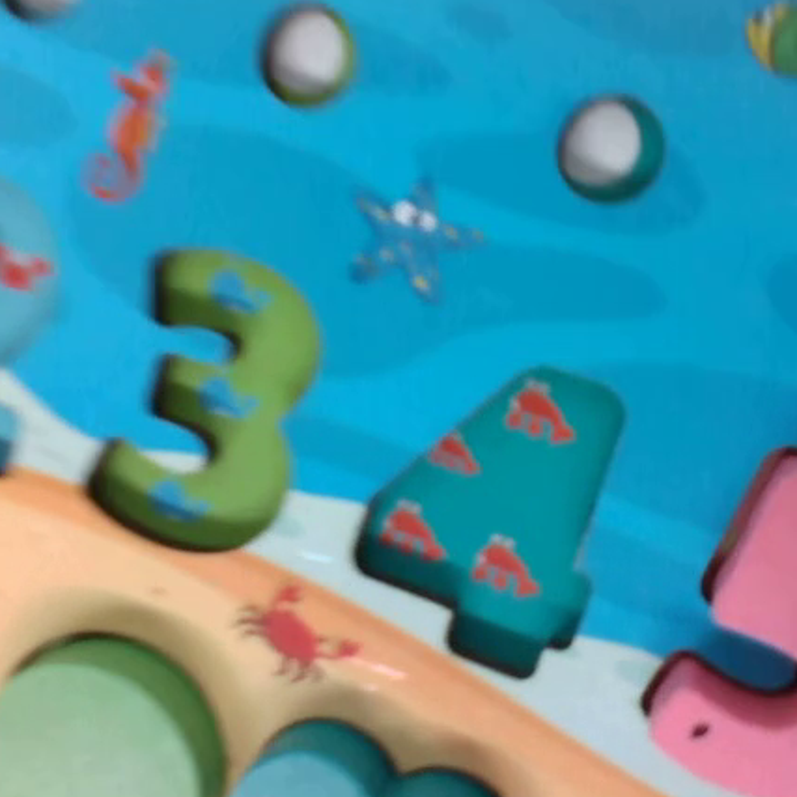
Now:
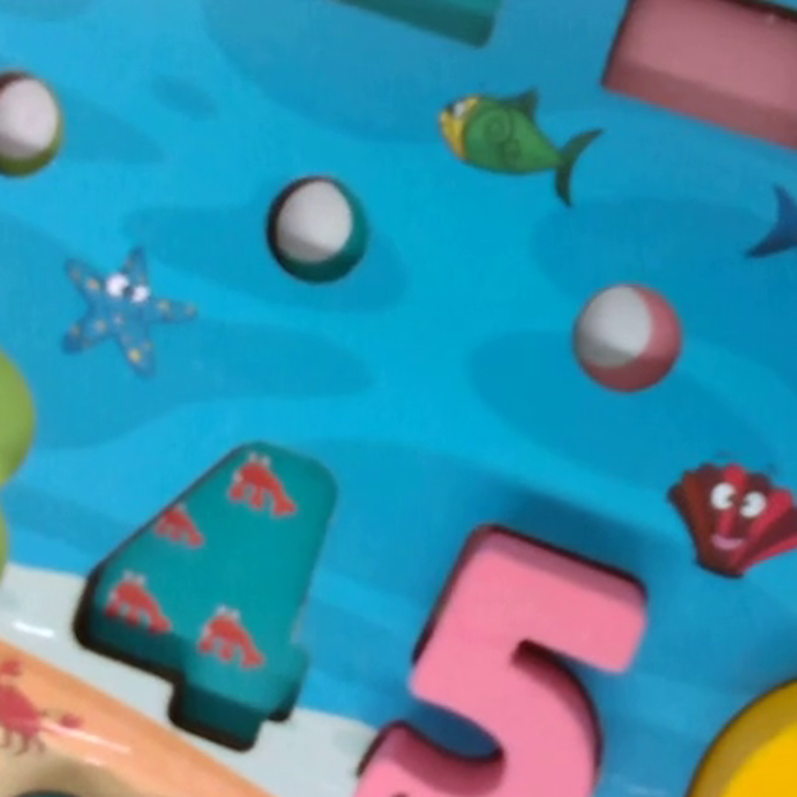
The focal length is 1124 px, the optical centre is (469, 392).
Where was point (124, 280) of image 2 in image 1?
[411, 208]
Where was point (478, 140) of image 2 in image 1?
[787, 48]
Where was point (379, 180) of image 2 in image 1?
[677, 94]
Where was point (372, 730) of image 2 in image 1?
[656, 660]
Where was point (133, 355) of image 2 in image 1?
[419, 283]
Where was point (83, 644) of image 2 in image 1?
[362, 571]
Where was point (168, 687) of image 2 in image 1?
[447, 615]
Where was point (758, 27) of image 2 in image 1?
out of view
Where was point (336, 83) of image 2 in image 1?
out of view
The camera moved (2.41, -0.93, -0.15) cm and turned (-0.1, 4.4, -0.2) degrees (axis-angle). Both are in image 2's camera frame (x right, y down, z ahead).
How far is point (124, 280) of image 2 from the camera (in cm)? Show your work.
In image 1: (411, 208)
Lens distortion: small
Without the rotation = (411, 208) rotated by (0.1, -4.4, 0.2) degrees = (325, 204)
Parallax in x = 325 - 124 = 201 px
Pixels from centre = 325 - 469 = -144 px
Depth = (focal length * move right - pixels from centre * move ahead) / parallax = (1124 * 2.41 - (-144) * (-0.15)) / 201 = (2708.84 - 21.6) / 201 = 2687.24 / 201 = 13.4 cm
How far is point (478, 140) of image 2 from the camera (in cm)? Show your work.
In image 1: (787, 48)
Lens distortion: small
Without the rotation = (787, 48) rotated by (0.1, -4.4, 0.2) degrees = (697, 53)
Parallax in x = 697 - 478 = 219 px
Pixels from centre = 697 - 469 = 228 px
Depth = (focal length * move right - pixels from centre * move ahead) / parallax = (1124 * 2.41 - 228 * (-0.15)) / 219 = (2708.84 - (-34.2)) / 219 = 2743.04 / 219 = 12.5 cm
